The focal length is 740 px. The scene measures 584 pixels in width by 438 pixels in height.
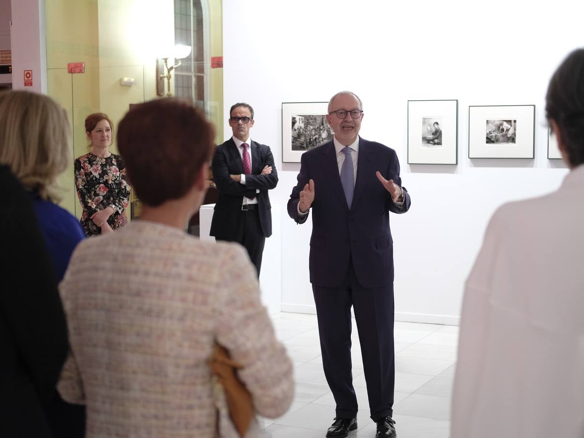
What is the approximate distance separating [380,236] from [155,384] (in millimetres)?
3134

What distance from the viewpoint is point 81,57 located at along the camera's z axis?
9388mm

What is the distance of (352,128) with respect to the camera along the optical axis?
4961 mm

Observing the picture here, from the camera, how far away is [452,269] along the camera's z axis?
8138mm

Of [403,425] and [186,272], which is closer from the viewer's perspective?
[186,272]

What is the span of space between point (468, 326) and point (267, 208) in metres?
5.76

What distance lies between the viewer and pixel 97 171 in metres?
6.98

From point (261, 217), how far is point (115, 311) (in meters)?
5.78

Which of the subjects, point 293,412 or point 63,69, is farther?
point 63,69

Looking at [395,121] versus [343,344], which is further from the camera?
[395,121]

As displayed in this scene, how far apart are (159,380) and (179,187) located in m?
0.48

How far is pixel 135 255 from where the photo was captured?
6.05 feet

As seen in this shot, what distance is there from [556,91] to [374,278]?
2.83 metres

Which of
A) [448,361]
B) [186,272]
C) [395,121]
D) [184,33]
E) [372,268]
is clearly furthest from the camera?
[184,33]

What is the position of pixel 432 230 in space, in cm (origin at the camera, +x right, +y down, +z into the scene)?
(156, 13, 819)

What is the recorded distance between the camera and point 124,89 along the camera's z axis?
9.51 m

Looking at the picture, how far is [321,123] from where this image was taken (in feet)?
28.3

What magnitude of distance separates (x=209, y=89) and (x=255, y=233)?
325 centimetres

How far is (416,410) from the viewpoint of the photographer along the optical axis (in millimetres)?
5315

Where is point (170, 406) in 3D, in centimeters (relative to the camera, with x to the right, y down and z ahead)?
(-30, 46, 181)

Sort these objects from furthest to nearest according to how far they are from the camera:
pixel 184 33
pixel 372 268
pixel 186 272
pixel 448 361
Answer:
pixel 184 33 > pixel 448 361 > pixel 372 268 > pixel 186 272

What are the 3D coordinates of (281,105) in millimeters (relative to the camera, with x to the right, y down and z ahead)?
(-124, -1353, 8822)

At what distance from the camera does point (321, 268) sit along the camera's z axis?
4.83 m
